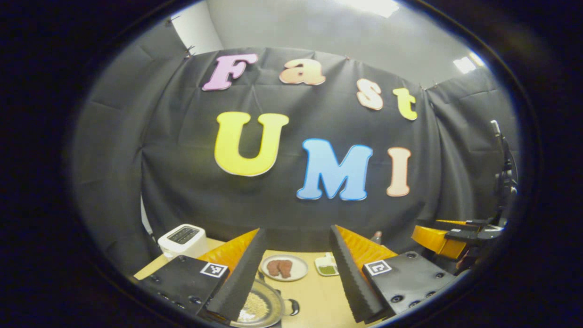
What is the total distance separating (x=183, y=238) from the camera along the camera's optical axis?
0.41 metres

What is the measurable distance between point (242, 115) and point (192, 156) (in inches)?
14.27

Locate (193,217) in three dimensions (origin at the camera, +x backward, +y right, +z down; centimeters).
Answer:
(-67.9, -56.0, 34.6)

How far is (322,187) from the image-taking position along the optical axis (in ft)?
2.34

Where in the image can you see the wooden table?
(316,298)

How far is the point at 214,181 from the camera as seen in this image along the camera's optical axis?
68.1cm

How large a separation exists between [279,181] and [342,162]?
0.32 meters

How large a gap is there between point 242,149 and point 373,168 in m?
0.68

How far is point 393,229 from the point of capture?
0.71 m

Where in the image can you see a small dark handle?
(294, 307)

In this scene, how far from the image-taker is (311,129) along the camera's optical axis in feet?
2.34

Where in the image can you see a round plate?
(285, 267)

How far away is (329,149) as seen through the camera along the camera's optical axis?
70.2 cm

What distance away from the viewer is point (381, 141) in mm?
714

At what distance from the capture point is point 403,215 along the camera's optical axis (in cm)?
71.3

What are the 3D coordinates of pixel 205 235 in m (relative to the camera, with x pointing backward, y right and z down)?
(-0.534, -0.397, 0.370)

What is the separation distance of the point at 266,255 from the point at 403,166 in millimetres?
945

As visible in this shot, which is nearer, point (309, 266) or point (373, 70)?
point (309, 266)

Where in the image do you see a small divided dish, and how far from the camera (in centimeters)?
[327, 266], 54.6 centimeters

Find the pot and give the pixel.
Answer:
(261, 307)

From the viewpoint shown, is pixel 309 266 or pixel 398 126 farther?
pixel 398 126

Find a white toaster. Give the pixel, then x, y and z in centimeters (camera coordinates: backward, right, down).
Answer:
(182, 241), at (-39.5, -42.6, 33.9)
